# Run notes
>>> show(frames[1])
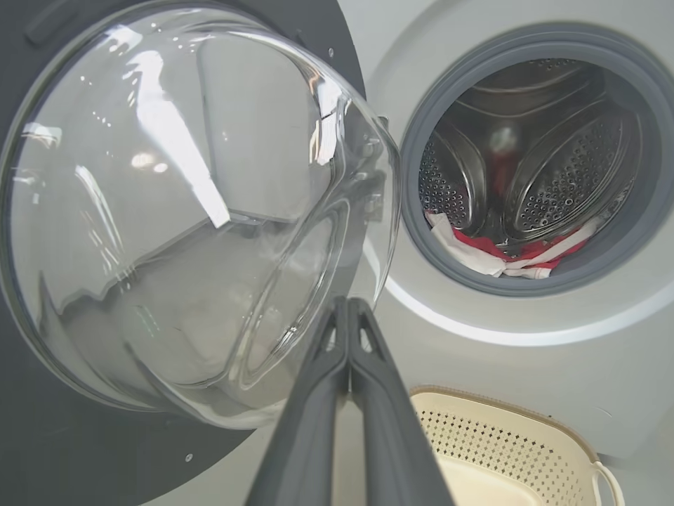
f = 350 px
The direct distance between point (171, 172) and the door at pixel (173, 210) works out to 0.7 inches.
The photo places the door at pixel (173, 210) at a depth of 6.7 inches.
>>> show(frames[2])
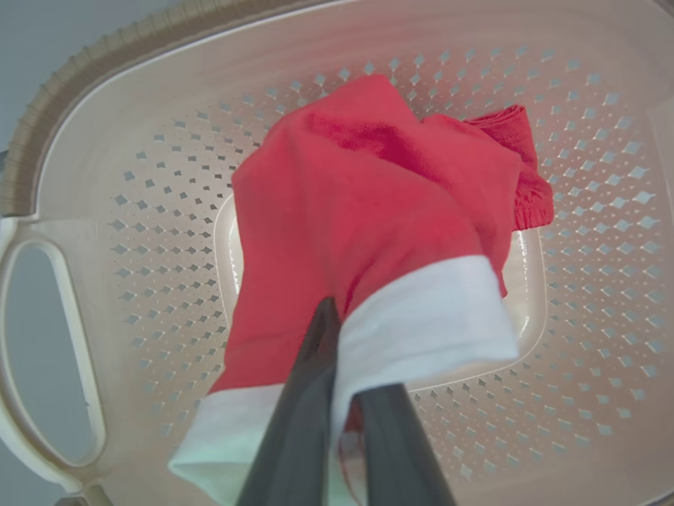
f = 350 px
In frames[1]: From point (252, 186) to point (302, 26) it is 5.3 inches.
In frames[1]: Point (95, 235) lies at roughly 6.1 inches from the camera.
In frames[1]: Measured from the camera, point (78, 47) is 5.6 inches away.
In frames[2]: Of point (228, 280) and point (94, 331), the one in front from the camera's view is point (94, 331).
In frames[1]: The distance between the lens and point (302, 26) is 9.5 inches.
